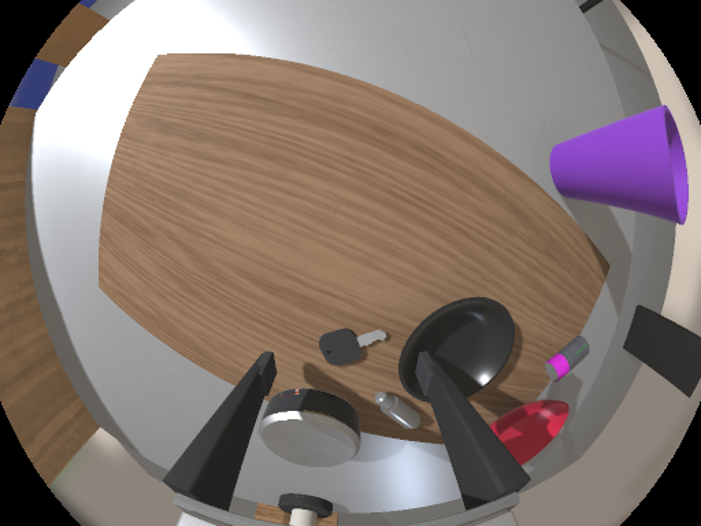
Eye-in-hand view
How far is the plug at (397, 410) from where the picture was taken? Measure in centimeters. ~15.7 centimeters
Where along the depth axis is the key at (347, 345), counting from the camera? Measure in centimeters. ~15.8 centimeters
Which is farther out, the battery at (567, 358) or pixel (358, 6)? the battery at (567, 358)
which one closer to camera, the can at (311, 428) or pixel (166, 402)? the can at (311, 428)
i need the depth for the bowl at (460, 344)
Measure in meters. ~0.156 meters
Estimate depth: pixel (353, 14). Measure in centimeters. ~10.7 centimeters
